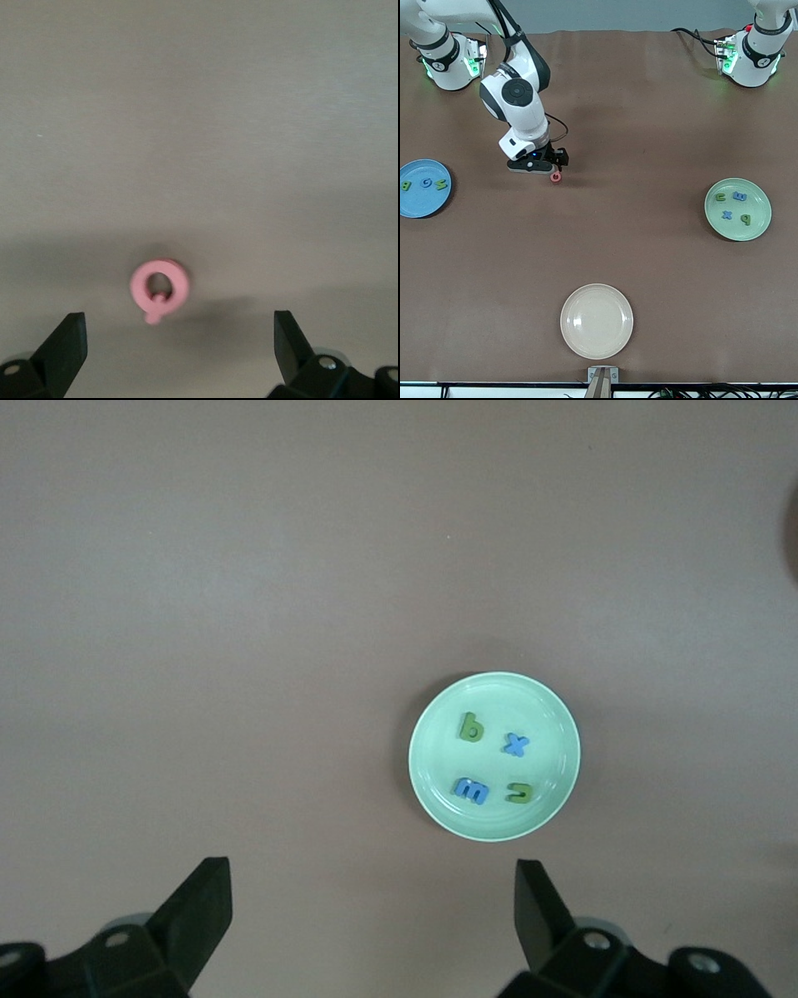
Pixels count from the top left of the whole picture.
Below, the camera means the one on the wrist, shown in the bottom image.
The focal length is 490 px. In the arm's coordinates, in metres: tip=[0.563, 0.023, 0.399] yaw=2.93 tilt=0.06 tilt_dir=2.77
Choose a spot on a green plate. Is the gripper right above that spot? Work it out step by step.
Green plate: pixel (431, 774)
Where the gripper would land: (375, 723)
Error right in the image ≈ 0.064 m
Error up in the image ≈ -0.061 m
Image right, in the arm's axes = (cos(yaw), sin(yaw)) = (cos(2.93), sin(2.93)) = (-0.978, 0.210)
Image up, in the arm's axes = (-sin(yaw), cos(yaw)) = (-0.210, -0.978)
Move = error right * image right + error up * image up = 0.064 * (-0.978, 0.210) + (-0.061) * (-0.210, -0.978) = (-0.050, 0.073) m
Goal = tip + move = (0.563, 0.023) + (-0.050, 0.073) = (0.513, 0.096) m
Length of the move = sqrt((-0.050)^2 + 0.073^2) = 0.088 m
Lined up (within 0.02 m)? 0.088 >= 0.02, so no
